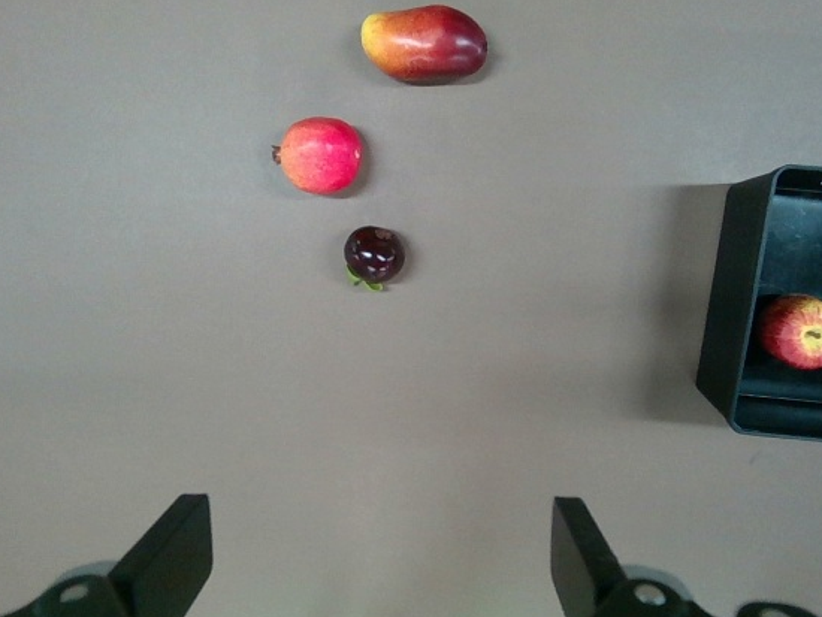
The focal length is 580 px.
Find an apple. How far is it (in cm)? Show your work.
Pixel: (803, 330)
Edges: (785, 363), (817, 299)
Size in the image = sqrt((817 - 785)**2 + (363 - 299)**2) = 72 px
Physical size ~ 6.7 cm
Distance from the camera = focal length * physical size / size in the image = 580 * 6.7 / 72 = 54.0 cm
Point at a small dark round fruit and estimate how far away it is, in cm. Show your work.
Pixel: (374, 253)
Edges: (344, 255), (404, 255)
Size in the image = 404 - 344 = 60 px
Physical size ~ 6.0 cm
Distance from the camera = focal length * physical size / size in the image = 580 * 6.0 / 60 = 58.0 cm
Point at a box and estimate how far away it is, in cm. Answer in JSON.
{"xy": [803, 227], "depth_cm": 59.2}
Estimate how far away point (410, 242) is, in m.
0.62
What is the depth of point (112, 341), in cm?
66.1
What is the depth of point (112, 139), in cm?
62.4
